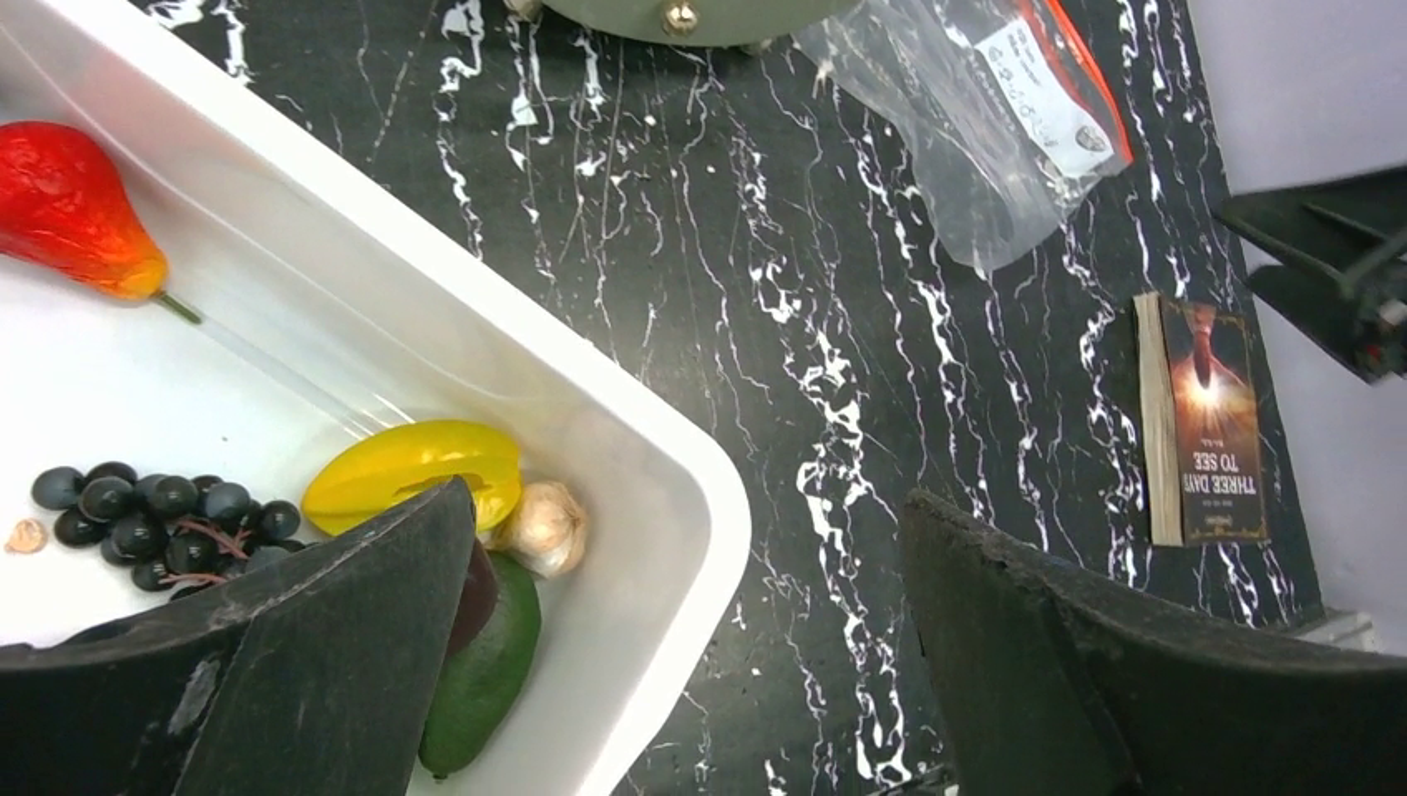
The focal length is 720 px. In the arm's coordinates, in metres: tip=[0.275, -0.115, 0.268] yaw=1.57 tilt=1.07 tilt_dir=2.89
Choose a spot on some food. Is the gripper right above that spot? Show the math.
Food: pixel (427, 451)
Going straight down, the gripper lands at: (501, 500)
Offset right in the picture: about -0.035 m
Offset up in the picture: about 0.022 m
Picture right, in the arm's axes = (cos(yaw), sin(yaw)) = (cos(1.57), sin(1.57)) = (0.001, 1.000)
Picture up, in the arm's axes = (-sin(yaw), cos(yaw)) = (-1.000, 0.001)
Move = offset right * picture right + offset up * picture up = -0.035 * (0.001, 1.000) + 0.022 * (-1.000, 0.001) = (-0.022, -0.035) m
New position = tip + move = (0.275, -0.115) + (-0.022, -0.035) = (0.253, -0.150) m
Distance to move = sqrt((-0.022)^2 + (-0.035)^2) = 0.041 m
Lined up (within 0.02 m)? 0.041 >= 0.02, so no
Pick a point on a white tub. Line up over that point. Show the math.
White tub: pixel (369, 332)
Going straight down, the gripper lands at: (501, 500)
Offset right in the picture: about -0.062 m
Offset up in the picture: about 0.079 m
Picture right, in the arm's axes = (cos(yaw), sin(yaw)) = (cos(1.57), sin(1.57)) = (0.001, 1.000)
Picture up, in the arm's axes = (-sin(yaw), cos(yaw)) = (-1.000, 0.001)
Move = offset right * picture right + offset up * picture up = -0.062 * (0.001, 1.000) + 0.079 * (-1.000, 0.001) = (-0.079, -0.062) m
New position = tip + move = (0.275, -0.115) + (-0.079, -0.062) = (0.196, -0.177) m
Distance to move = sqrt((-0.079)^2 + (-0.062)^2) = 0.100 m
Lined up before moving (within 0.02 m)? 0.100 >= 0.02, so no
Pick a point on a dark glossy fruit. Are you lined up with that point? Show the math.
Dark glossy fruit: pixel (55, 488)
Going straight down, the gripper lands at: (501, 500)
Offset right in the picture: about -0.178 m
Offset up in the picture: about 0.004 m
Picture right, in the arm's axes = (cos(yaw), sin(yaw)) = (cos(1.57), sin(1.57)) = (0.001, 1.000)
Picture up, in the arm's axes = (-sin(yaw), cos(yaw)) = (-1.000, 0.001)
Move = offset right * picture right + offset up * picture up = -0.178 * (0.001, 1.000) + 0.004 * (-1.000, 0.001) = (-0.004, -0.178) m
New position = tip + move = (0.275, -0.115) + (-0.004, -0.178) = (0.271, -0.293) m
Distance to move = sqrt((-0.004)^2 + (-0.178)^2) = 0.178 m
Lined up (within 0.02 m)? 0.178 >= 0.02, so no
